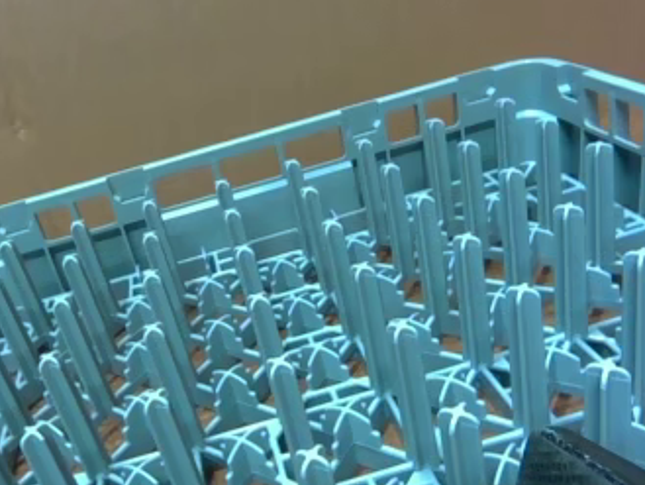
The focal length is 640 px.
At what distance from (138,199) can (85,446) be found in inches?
8.31

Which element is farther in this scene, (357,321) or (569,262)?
(357,321)

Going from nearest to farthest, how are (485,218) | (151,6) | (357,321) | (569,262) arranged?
1. (569,262)
2. (357,321)
3. (485,218)
4. (151,6)

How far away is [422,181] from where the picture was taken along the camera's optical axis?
20.39 inches

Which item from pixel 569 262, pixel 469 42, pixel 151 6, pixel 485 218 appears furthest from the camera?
pixel 469 42

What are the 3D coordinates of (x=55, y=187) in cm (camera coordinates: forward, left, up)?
(57.7, 25.5, 5.2)

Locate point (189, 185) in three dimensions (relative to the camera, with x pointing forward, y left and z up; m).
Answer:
(0.508, 0.109, 0.046)

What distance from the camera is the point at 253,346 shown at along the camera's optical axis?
41.5 cm

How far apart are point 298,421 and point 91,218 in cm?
27.6

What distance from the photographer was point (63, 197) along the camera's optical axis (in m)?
0.453

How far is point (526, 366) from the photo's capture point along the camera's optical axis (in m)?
0.289

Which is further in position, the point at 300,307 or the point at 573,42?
the point at 573,42

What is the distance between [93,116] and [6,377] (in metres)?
0.278

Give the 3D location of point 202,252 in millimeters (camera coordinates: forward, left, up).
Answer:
(500, 96, -8)

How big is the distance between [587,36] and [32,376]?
1.835 feet

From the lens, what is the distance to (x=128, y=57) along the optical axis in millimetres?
539

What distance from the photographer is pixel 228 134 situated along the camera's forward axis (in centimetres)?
59.1

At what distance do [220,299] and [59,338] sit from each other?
11.1 centimetres

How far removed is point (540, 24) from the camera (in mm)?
607

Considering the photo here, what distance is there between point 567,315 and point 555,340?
17mm

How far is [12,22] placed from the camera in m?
0.504

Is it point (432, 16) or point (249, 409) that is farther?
point (432, 16)

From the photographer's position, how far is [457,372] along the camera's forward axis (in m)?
0.364
